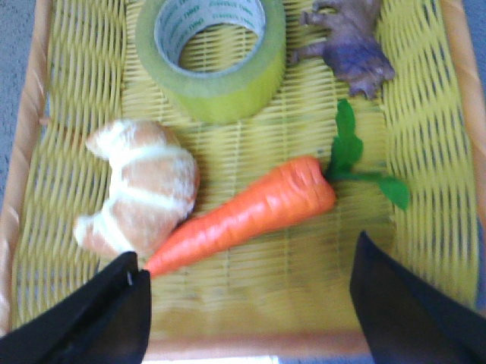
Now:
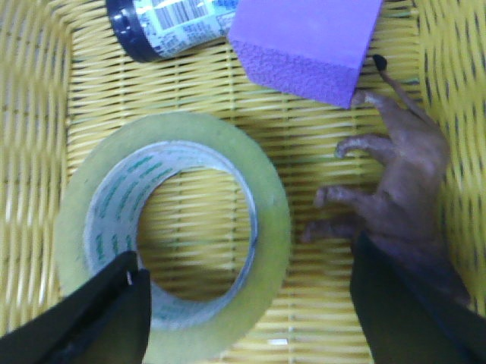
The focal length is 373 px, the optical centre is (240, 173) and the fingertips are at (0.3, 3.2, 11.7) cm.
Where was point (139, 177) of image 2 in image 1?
[184, 14]
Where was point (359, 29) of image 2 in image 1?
out of view
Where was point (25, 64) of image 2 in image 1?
out of view
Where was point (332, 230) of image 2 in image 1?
[311, 50]
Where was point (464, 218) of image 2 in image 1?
[390, 23]
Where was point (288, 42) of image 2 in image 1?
out of view
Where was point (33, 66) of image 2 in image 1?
out of view
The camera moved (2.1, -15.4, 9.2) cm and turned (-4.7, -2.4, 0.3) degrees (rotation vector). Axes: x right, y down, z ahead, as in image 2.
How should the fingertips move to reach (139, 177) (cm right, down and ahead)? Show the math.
Match in image 1: (184, 14)
Lens distortion: small
With the camera's turn undone = (184, 14) rotated by (4.7, 2.4, -0.3) degrees = (197, -22)
Parallax in y = -22 − 177 = -199 px
Pixels from centre = -22 − 173 = -195 px
Depth = (focal length × move down − pixels from centre × move ahead) ÷ parallax = (373 × (-15.4) − (-195) × 9.2) ÷ (-199) = (-5744.2 − (-1794)) ÷ (-199) = -3950.2 ÷ (-199) = 19.9 cm
Right of the camera = (x − centre x) × depth ÷ focal length = (139 − 240) × 19.9 ÷ 373 = -5.4 cm
Down from the camera = (y − centre y) × depth ÷ focal length = (177 − 173) × 19.9 ÷ 373 = 0.2 cm
Offset = (right, down, depth) − fingertips = (-5.4, 0.2, 19.9) − (0.3, 3.2, 11.7) = (-5.7, -3.0, 8.2) cm
Between the fingers? no
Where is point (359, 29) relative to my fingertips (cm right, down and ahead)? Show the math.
Match in image 1: out of view, so can't triangulate
Depth ≈ 16.1 cm
Right of the camera = (x − centre x) × depth ÷ focal length = (359 − 240) × 16.1 ÷ 373 = 5.1 cm
Down from the camera = (y − centre y) × depth ÷ focal length = (29 − 173) × 16.1 ÷ 373 = -6.2 cm
Offset = (right, down, depth) − fingertips = (5.1, -6.2, 16.1) − (0.3, 3.2, 11.7) = (4.8, -9.4, 4.4) cm
Between the fingers? no
